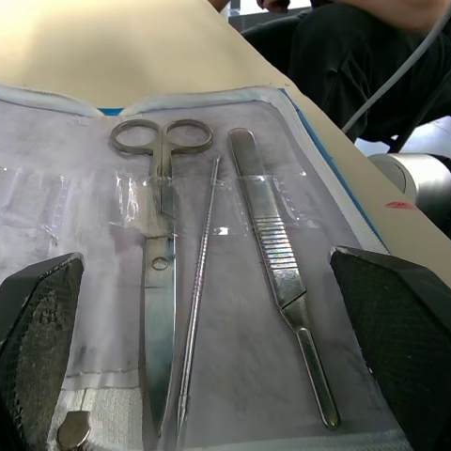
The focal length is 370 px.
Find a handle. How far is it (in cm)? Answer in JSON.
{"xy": [325, 401], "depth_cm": 7.6}
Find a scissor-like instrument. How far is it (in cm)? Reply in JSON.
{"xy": [158, 288], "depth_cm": 9.7}
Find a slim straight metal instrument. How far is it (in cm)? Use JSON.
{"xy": [275, 248], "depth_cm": 10.7}
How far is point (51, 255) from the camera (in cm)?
10.7
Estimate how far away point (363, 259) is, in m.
0.08
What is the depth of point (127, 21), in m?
0.32
